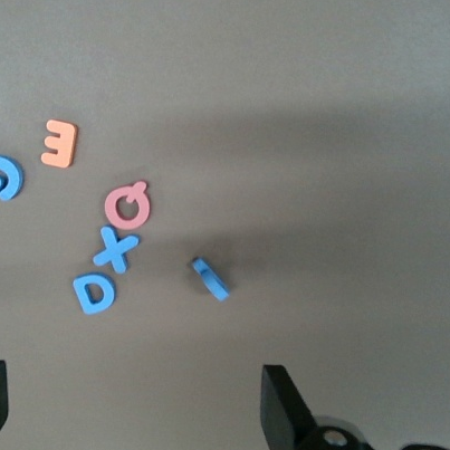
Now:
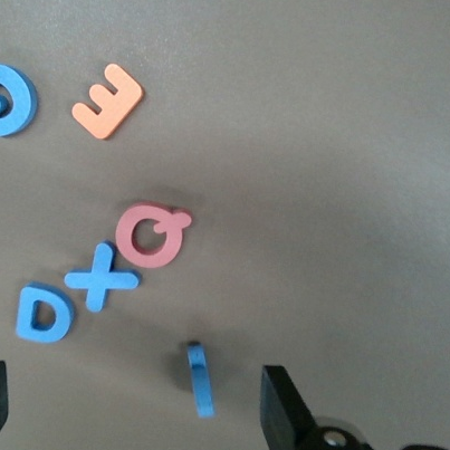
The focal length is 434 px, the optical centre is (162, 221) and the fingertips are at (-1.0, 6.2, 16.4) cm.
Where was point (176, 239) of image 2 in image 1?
[144, 200]
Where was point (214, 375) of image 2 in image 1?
[218, 271]
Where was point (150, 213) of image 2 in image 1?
[119, 193]
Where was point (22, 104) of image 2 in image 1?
[12, 173]
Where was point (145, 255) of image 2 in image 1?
[132, 219]
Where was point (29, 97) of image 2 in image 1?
[14, 167]
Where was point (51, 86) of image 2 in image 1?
[23, 153]
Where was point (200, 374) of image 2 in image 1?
[208, 275]
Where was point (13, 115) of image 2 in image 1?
[11, 182]
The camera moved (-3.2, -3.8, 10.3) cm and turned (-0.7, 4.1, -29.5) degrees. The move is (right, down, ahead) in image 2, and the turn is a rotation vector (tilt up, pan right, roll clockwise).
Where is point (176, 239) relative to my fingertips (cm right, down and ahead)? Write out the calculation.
In image 1: (144, 200)
Lens distortion: small
With the camera's turn undone = (144, 200) rotated by (0.7, -4.1, 29.5) degrees = (128, 181)
Shift in y = 181 - 239 = -58 px
Pixels from centre = 181 - 221 = -40 px
Depth = (focal length * move down - pixels from centre * move ahead) / shift = (434 * (-3.8) - (-40) * 10.3) / (-58) = (-1649.2 - (-412)) / (-58) = -1237.2 / (-58) = 21.3 cm
Right of the camera = (x - centre x) * depth / focal length = (176 - 162) * 21.3 / 434 = 0.7 cm
Down from the camera = (y - centre y) * depth / focal length = (239 - 221) * 21.3 / 434 = 0.9 cm
Offset = (right, down, depth) - fingertips = (0.7, 0.9, 21.3) - (-1.0, 6.2, 16.4) = (1.7, -5.3, 4.9) cm
Between the fingers? no
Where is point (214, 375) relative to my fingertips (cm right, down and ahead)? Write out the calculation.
In image 1: (218, 271)
Lens distortion: small
With the camera's turn undone = (218, 271) rotated by (0.7, -4.1, 29.5) degrees = (158, 279)
Shift in y = 279 - 375 = -96 px
Pixels from centre = 279 - 221 = 58 px
Depth = (focal length * move down - pixels from centre * move ahead) / shift = (434 * (-3.8) - 58 * 10.3) / (-96) = (-1649.2 - 597.4) / (-96) = -2246.6 / (-96) = 23.4 cm
Right of the camera = (x - centre x) * depth / focal length = (214 - 162) * 23.4 / 434 = 2.8 cm
Down from the camera = (y - centre y) * depth / focal length = (375 - 221) * 23.4 / 434 = 8.3 cm
Offset = (right, down, depth) - fingertips = (2.8, 8.3, 23.4) - (-1.0, 6.2, 16.4) = (3.8, 2.1, 7.0) cm
Between the fingers? no
